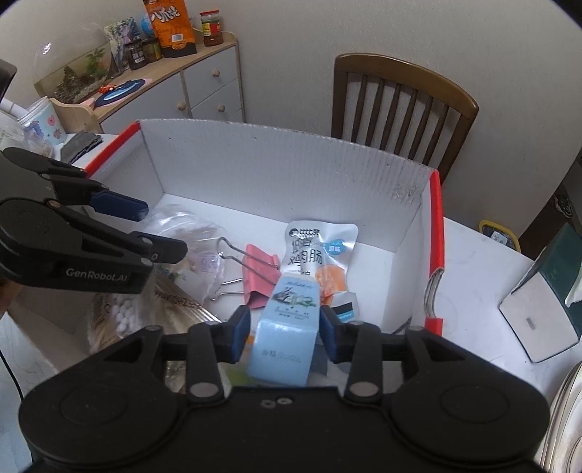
If I'm looking through this camera, how far away is the silver snack pouch at (318,250), in mm? Answer: 237
How far away from the viewer does the white box at (276,174) sit, in mm? Answer: 231
What's the distance to the wooden chair at (407,71) from the camera position, in mm? Answer: 609
From where the camera is, is the blurred light-blue carton at (287,334) the more distant one compared to the pink binder clip at (260,271)? (Y/N) Answer: N
Checking: how far is the tabletop at (483,276) from my camera right now, in mm? Answer: 241
Which is nearer to the camera, would you say: point (87,373) or point (296,70)? Answer: point (87,373)
